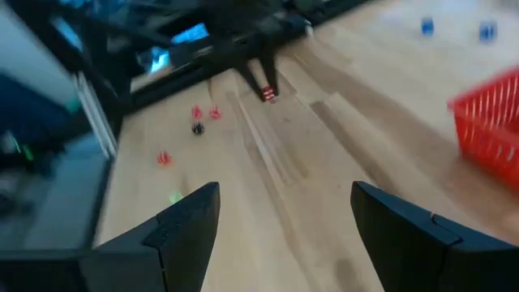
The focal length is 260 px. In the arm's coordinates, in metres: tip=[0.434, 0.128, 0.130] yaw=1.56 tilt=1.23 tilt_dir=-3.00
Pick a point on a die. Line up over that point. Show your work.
Die: pixel (268, 96)
Spot straight below the gripper: below the picture
Gap right in the picture ~ -0.040 m
Gap up in the picture ~ 0.213 m
Picture right, in the arm's axes = (cos(yaw), sin(yaw)) = (cos(1.56), sin(1.56)) = (0.011, 1.000)
Picture up, in the arm's axes = (-sin(yaw), cos(yaw)) = (-1.000, 0.011)
Move = gap right * picture right + gap up * picture up = -0.040 * (0.011, 1.000) + 0.213 * (-1.000, 0.011) = (-0.213, -0.038) m
Goal = tip + move = (0.434, 0.128) + (-0.213, -0.038) = (0.221, 0.090) m
Length of the move = sqrt((-0.213)**2 + (-0.038)**2) = 0.216 m
Lined up already (within 0.02 m)? 0.216 >= 0.02, so no
